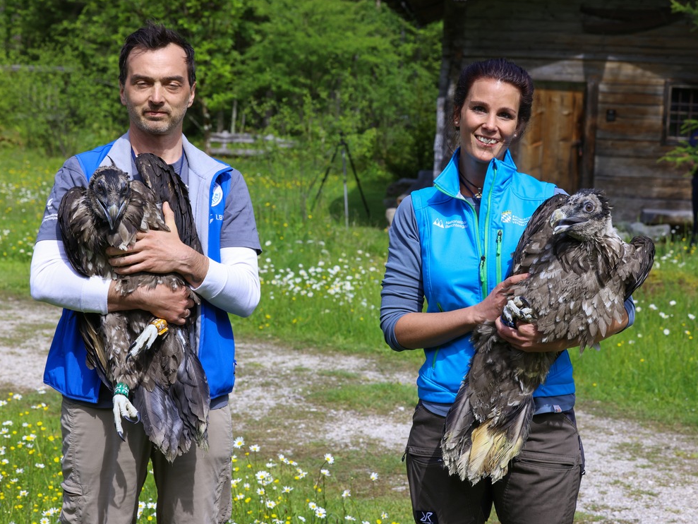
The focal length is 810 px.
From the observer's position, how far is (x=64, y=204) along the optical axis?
2738 millimetres

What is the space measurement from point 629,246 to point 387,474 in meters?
3.41

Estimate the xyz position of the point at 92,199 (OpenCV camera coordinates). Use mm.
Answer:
(-840, -205, 2669)

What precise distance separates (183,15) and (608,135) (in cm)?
1675

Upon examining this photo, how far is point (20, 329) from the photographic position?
9.27 m

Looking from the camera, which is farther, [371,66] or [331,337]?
[371,66]

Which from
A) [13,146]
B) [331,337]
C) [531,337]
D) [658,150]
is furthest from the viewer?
[13,146]

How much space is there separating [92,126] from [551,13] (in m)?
15.2

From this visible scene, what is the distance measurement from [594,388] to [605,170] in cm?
765

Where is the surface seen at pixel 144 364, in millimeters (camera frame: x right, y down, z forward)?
(-682, 342, 2706)

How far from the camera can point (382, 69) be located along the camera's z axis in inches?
1134

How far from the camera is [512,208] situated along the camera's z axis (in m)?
2.69

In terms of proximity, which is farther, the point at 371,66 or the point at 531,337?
the point at 371,66

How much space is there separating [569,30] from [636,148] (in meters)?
2.33

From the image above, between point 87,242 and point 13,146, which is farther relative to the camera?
point 13,146

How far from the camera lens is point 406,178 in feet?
69.4

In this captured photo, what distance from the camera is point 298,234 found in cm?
1145

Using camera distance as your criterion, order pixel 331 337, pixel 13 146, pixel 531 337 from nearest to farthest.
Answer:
pixel 531 337 → pixel 331 337 → pixel 13 146

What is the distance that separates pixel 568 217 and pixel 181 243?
4.14ft

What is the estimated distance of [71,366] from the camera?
277cm

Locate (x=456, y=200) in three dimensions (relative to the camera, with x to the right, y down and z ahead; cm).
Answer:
(36, -21, 273)

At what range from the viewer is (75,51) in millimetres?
31739

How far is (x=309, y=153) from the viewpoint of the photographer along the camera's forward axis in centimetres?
1346
